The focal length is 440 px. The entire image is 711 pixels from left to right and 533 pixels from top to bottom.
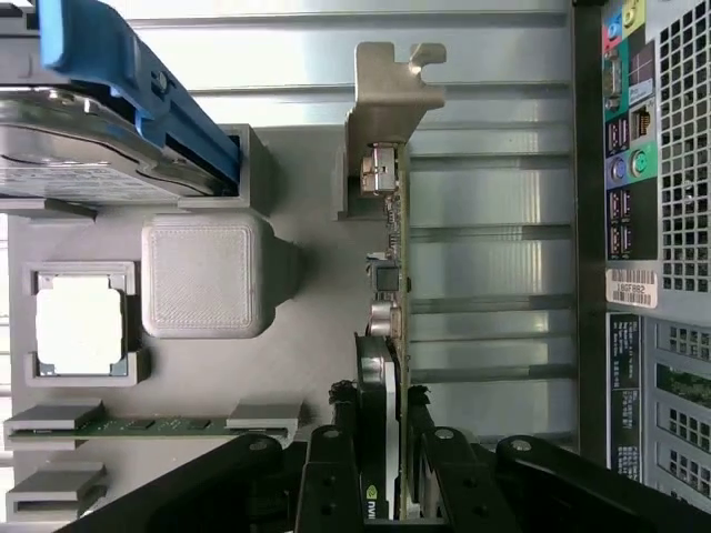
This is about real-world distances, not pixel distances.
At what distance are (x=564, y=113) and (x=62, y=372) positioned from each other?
299 mm

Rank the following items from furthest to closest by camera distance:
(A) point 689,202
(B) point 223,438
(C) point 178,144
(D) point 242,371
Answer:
(D) point 242,371 → (B) point 223,438 → (A) point 689,202 → (C) point 178,144

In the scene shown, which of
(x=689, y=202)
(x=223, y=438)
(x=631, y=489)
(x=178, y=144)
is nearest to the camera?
(x=631, y=489)

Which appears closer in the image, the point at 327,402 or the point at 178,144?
the point at 178,144

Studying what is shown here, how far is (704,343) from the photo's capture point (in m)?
0.189

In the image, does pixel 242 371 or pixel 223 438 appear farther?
pixel 242 371

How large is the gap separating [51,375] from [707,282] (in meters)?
0.299

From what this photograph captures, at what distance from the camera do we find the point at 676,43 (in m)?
0.177

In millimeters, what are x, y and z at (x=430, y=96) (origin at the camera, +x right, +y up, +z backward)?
(20, 47, -116)

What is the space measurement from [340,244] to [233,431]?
0.361ft

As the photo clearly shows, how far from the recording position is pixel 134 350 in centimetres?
22.9

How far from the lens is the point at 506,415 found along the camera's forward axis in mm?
245

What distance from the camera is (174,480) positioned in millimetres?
86

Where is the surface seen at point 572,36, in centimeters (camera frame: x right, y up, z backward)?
(11.5, 12.4, -22.7)

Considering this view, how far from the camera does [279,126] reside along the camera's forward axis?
0.239 m

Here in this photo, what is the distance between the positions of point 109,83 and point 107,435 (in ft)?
0.602

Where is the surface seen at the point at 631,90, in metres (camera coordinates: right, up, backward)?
(0.130, 0.085, -0.203)

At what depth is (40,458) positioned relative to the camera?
0.234 metres

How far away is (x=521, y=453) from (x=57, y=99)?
126 mm

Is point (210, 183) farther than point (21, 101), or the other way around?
point (210, 183)

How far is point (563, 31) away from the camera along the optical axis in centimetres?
23.7

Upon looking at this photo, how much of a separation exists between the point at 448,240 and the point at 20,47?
0.650 feet

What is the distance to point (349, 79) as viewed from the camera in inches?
9.45
